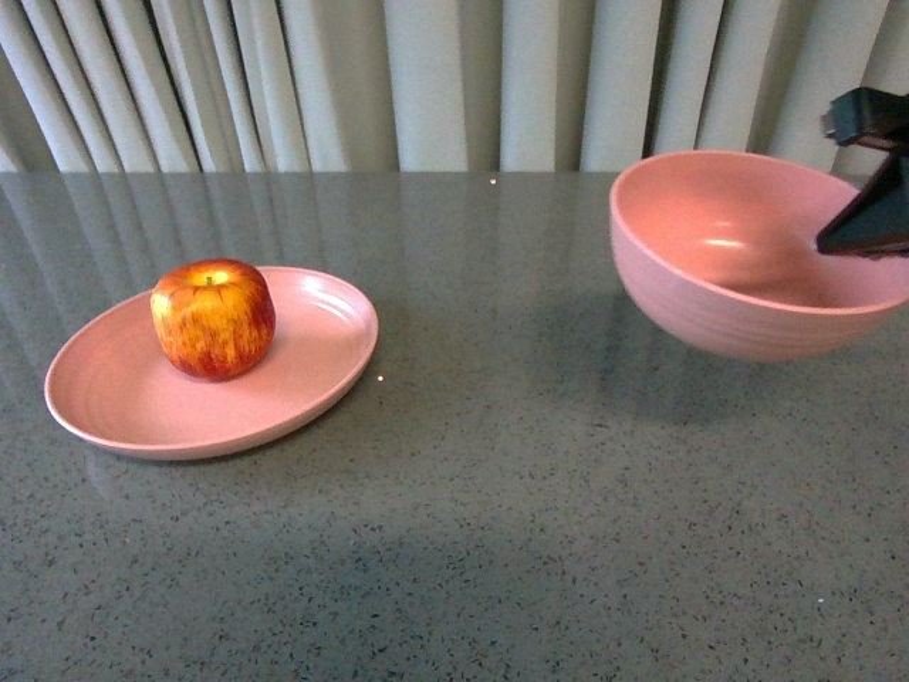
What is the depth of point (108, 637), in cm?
22.5
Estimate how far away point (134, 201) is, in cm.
69.9
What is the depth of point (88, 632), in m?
0.226
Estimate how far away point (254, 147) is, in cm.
68.7
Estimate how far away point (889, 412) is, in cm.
33.7
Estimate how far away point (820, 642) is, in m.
0.223
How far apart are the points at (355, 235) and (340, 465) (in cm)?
31.1
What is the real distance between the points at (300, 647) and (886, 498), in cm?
29.2
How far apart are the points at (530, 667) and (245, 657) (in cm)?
11.2
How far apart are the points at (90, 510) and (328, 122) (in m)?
0.520
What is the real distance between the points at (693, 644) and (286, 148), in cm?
66.1
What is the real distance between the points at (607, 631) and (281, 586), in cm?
13.9
